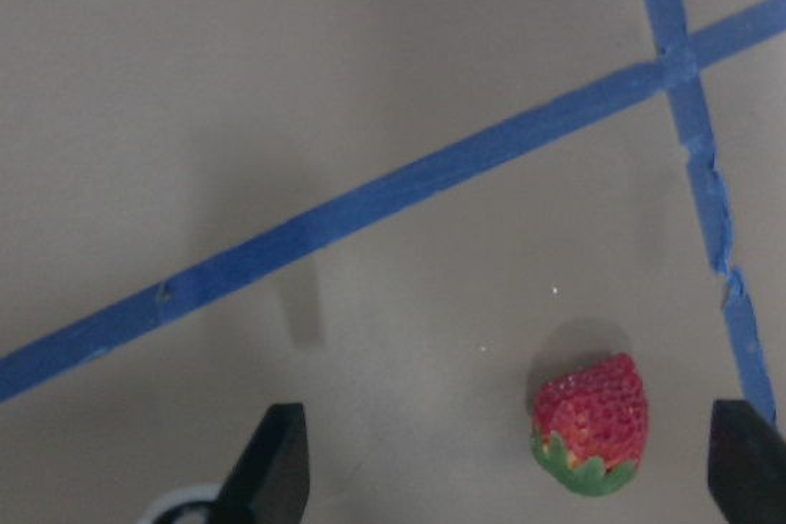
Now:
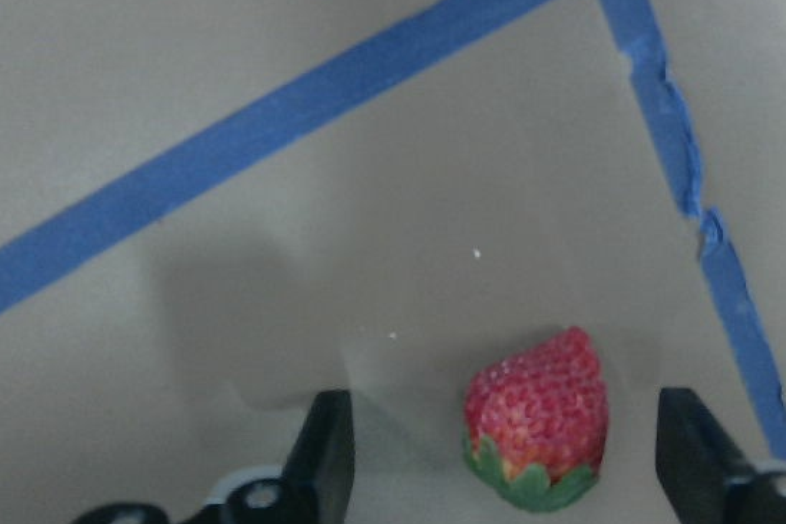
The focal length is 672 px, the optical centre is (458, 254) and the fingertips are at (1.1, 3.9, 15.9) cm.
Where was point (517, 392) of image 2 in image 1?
[583, 402]
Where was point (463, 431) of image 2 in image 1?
[533, 428]
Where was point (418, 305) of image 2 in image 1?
[504, 327]
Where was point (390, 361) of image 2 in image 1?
[477, 369]
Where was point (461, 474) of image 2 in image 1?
[526, 461]
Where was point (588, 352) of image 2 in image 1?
[635, 374]
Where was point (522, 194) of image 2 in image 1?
[594, 247]
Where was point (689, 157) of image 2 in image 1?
[724, 228]
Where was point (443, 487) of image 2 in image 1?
[512, 471]
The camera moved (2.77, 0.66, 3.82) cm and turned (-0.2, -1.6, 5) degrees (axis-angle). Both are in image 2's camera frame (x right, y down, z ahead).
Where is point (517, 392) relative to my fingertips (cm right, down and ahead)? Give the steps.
In image 1: (583, 402)
Lens distortion: small
Without the rotation = (583, 402) rotated by (0.2, 1.6, -5) degrees = (615, 388)
Parallax in x = 615 - 517 = 98 px
Pixels from centre = 615 - 458 = 157 px
Depth = (focal length · move right - pixels from centre · move ahead) / parallax = (672 · 2.77 - 157 · 3.82) / 98 = (1861.44 - 599.74) / 98 = 1261.7 / 98 = 12.9 cm
Right of the camera = (x - centre x) · depth / focal length = (517 - 458) · 12.9 / 672 = 1.1 cm
Down from the camera = (y - centre y) · depth / focal length = (392 - 254) · 12.9 / 672 = 2.6 cm
Offset = (right, down, depth) - fingertips = (1.1, 2.6, 12.9) - (1.1, 3.9, 15.9) = (0.0, -1.3, -3.0) cm
Between the fingers? no
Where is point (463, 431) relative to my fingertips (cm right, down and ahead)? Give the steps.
In image 1: (533, 428)
Lens distortion: small
Without the rotation = (533, 428) rotated by (0.2, 1.6, -5) degrees = (567, 418)
Parallax in x = 567 - 463 = 104 px
Pixels from centre = 567 - 458 = 109 px
Depth = (focal length · move right - pixels from centre · move ahead) / parallax = (672 · 2.77 - 109 · 3.82) / 104 = (1861.44 - 416.38) / 104 = 1445.06 / 104 = 13.9 cm
Right of the camera = (x - centre x) · depth / focal length = (463 - 458) · 13.9 / 672 = 0.1 cm
Down from the camera = (y - centre y) · depth / focal length = (431 - 254) · 13.9 / 672 = 3.7 cm
Offset = (right, down, depth) - fingertips = (0.1, 3.7, 13.9) - (1.1, 3.9, 15.9) = (-1.0, -0.2, -2.0) cm
Between the fingers? yes
